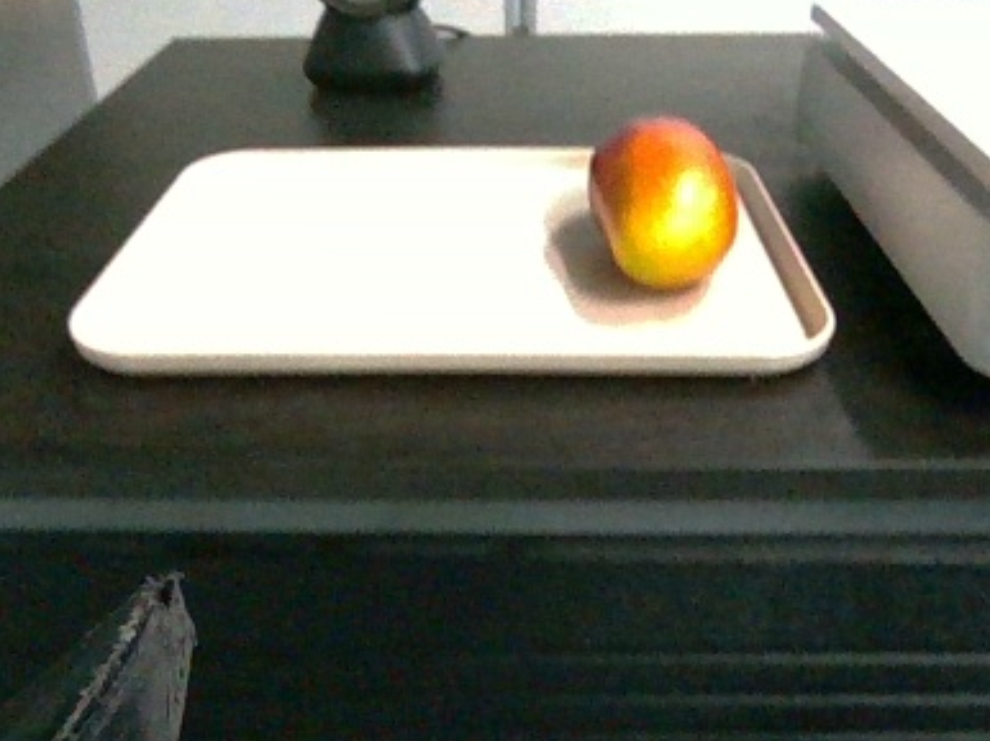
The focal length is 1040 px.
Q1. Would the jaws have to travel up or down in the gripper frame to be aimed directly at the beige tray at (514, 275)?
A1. Down.

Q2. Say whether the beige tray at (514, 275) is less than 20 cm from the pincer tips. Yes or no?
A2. No.

